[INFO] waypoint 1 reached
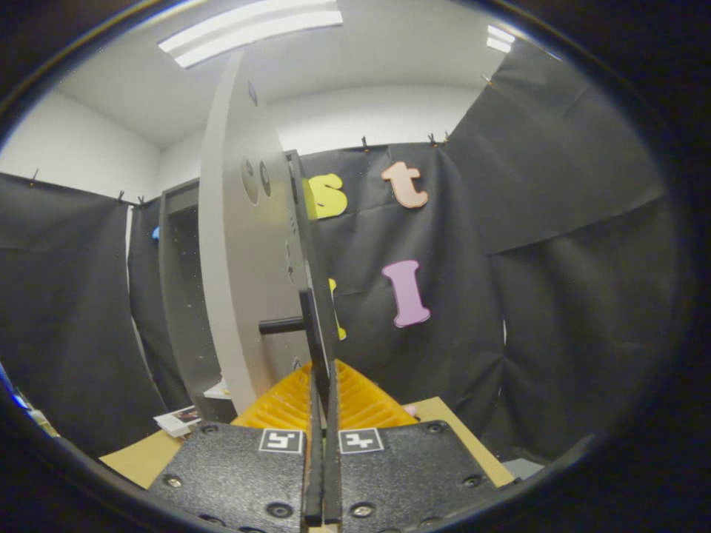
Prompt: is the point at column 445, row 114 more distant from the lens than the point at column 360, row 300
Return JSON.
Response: {"value": true}

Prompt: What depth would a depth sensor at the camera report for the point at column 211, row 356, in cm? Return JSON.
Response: {"value_cm": 54.2}

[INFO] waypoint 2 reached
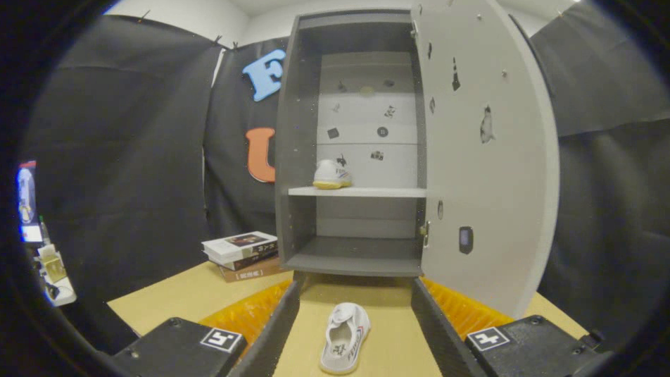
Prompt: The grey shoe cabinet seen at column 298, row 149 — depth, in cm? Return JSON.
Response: {"value_cm": 63.5}

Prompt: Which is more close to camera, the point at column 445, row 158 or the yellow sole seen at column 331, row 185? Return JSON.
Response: {"value": "point at column 445, row 158"}

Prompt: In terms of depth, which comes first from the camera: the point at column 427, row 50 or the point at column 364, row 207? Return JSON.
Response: {"value": "point at column 427, row 50"}

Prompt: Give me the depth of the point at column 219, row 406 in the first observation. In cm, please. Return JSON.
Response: {"value_cm": 47.8}

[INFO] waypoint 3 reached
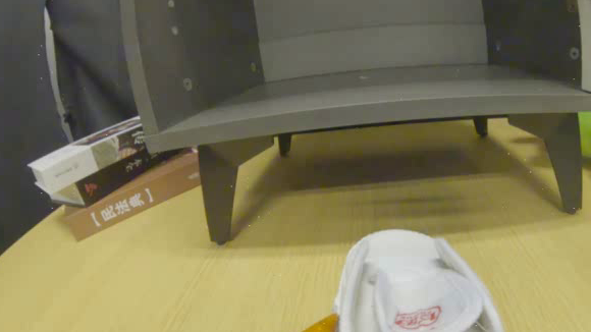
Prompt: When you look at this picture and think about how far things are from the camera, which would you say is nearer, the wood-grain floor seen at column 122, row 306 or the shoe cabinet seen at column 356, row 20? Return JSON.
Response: {"value": "wood-grain floor"}

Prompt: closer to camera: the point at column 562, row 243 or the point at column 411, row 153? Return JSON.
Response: {"value": "point at column 562, row 243"}

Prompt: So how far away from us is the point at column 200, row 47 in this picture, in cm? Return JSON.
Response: {"value_cm": 29.7}

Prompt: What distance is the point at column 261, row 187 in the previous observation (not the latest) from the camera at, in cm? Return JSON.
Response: {"value_cm": 104.2}

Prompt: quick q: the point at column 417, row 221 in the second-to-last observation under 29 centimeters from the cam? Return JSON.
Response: {"value": false}

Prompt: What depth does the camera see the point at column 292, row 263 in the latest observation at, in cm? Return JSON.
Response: {"value_cm": 24.6}

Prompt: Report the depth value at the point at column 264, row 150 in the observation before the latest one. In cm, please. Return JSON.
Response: {"value_cm": 104.3}

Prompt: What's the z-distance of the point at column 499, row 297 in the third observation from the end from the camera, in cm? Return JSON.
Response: {"value_cm": 89.4}

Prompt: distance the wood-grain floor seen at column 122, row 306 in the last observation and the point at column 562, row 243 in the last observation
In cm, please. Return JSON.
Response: {"value_cm": 36.0}

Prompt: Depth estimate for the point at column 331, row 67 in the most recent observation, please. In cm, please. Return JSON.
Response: {"value_cm": 45.7}

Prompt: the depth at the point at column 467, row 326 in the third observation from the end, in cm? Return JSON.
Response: {"value_cm": 93.7}

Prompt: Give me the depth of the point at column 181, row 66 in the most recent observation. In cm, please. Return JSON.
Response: {"value_cm": 26.8}

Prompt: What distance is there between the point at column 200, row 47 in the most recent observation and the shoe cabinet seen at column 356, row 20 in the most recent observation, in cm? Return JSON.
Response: {"value_cm": 24.0}

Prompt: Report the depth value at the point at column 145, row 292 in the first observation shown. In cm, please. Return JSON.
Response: {"value_cm": 84.3}

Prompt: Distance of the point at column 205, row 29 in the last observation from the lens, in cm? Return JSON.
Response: {"value_cm": 30.5}

